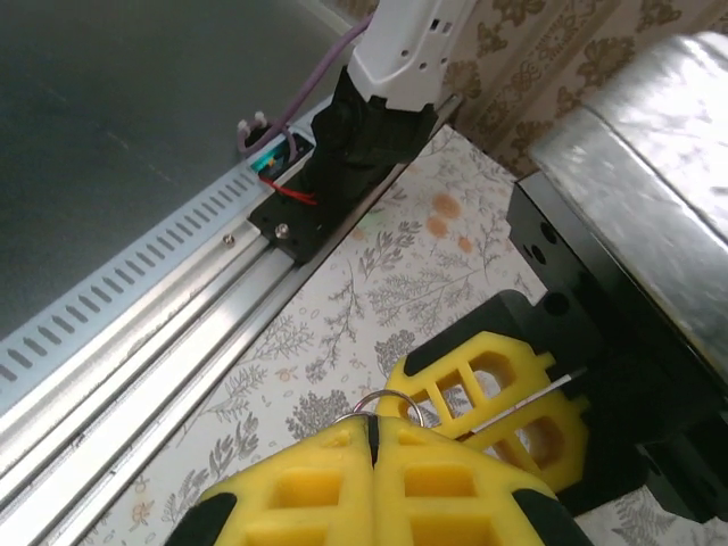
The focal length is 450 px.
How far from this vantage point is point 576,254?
0.11 m

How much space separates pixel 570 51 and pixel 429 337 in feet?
1.39

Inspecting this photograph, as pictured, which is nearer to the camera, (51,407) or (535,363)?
(535,363)

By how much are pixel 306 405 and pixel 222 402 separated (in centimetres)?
6.5

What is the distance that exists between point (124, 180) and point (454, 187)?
37.1 centimetres

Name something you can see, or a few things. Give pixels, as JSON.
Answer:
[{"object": "keyring", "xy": [387, 398]}]

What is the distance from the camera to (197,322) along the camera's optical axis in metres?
0.36

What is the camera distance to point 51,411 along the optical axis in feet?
0.95

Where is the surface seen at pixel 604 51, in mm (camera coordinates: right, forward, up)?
(297, 550, 277)

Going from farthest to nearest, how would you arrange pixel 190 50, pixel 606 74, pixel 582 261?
1. pixel 606 74
2. pixel 190 50
3. pixel 582 261

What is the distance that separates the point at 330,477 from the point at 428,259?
0.42 meters

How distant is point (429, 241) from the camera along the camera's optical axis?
0.50 meters

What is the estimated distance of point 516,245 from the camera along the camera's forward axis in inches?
5.62

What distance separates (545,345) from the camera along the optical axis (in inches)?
4.30

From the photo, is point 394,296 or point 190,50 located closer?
point 394,296

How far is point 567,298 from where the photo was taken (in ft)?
0.37

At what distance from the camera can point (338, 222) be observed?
1.493 ft

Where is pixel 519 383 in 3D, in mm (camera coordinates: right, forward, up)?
(37, 109, -27)
